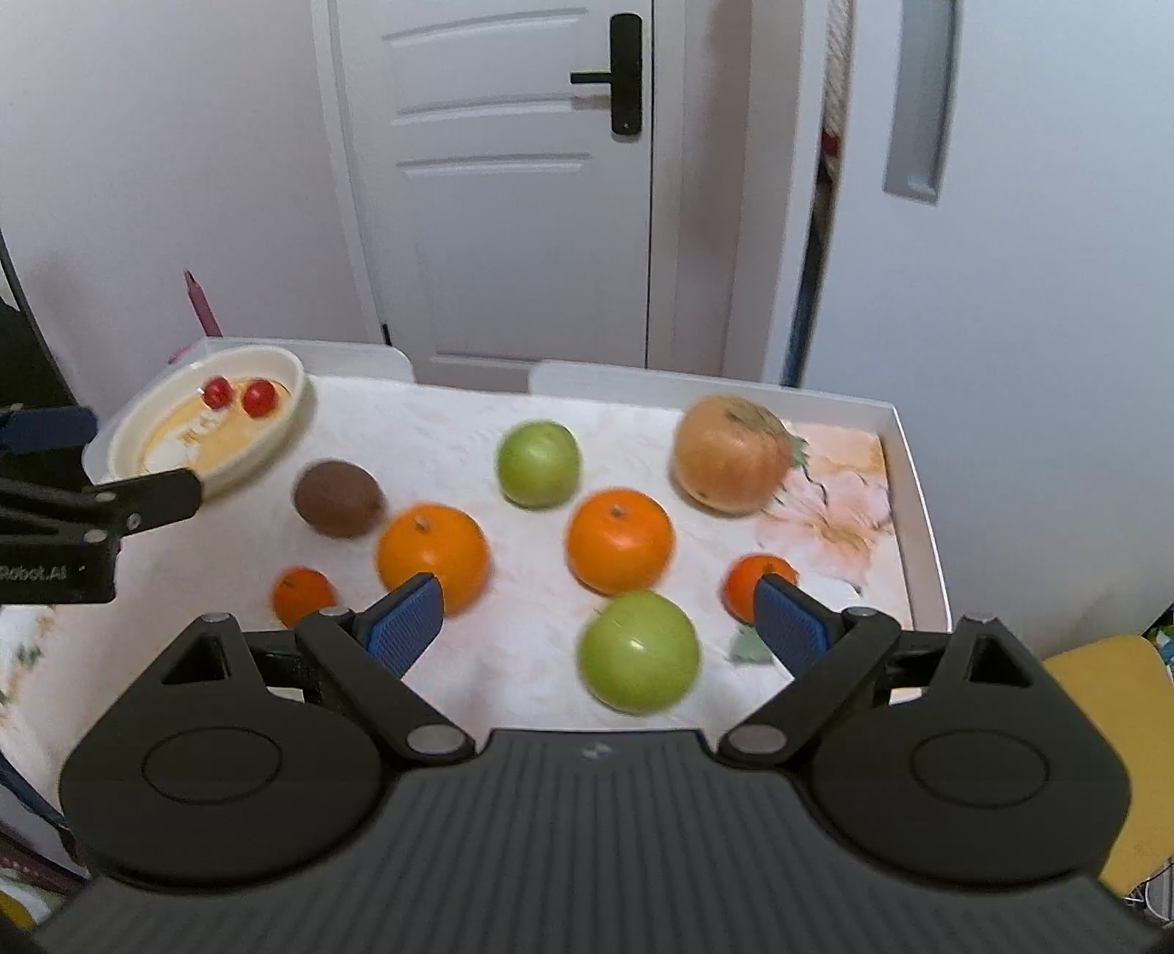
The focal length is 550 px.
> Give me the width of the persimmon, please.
About 0.055 m.
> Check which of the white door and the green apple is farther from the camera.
The white door is further.
